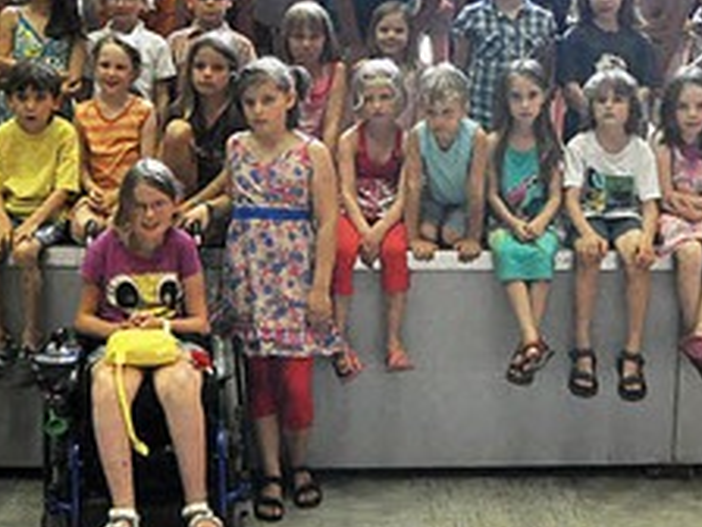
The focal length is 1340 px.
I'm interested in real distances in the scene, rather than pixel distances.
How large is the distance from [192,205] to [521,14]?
4.26 feet

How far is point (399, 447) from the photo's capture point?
3915mm

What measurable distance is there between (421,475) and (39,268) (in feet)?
3.97

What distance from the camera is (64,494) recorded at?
323cm

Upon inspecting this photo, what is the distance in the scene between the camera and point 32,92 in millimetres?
3850

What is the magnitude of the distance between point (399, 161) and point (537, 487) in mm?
1018

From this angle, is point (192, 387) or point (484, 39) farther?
point (484, 39)

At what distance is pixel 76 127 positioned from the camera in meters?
4.03

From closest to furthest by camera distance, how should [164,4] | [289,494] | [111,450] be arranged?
[111,450], [289,494], [164,4]

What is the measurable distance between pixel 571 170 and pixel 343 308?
2.51ft

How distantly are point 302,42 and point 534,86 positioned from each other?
30.3 inches

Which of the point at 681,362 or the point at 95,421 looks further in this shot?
the point at 681,362

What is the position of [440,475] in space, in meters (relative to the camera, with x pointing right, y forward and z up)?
(0.26, 3.94, -0.61)

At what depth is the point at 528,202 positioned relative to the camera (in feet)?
12.7

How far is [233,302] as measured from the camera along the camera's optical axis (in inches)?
146

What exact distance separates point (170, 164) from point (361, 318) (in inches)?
28.5

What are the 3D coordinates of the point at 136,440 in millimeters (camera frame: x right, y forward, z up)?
(-479, 3224, -400)

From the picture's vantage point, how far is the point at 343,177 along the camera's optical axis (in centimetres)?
391

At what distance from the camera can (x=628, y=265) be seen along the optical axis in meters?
3.71

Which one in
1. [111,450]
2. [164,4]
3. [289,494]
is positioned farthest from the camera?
[164,4]

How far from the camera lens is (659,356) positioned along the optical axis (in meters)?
3.86

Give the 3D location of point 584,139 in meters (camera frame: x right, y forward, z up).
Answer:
(0.68, 3.88, 0.36)

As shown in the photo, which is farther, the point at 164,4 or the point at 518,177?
the point at 164,4
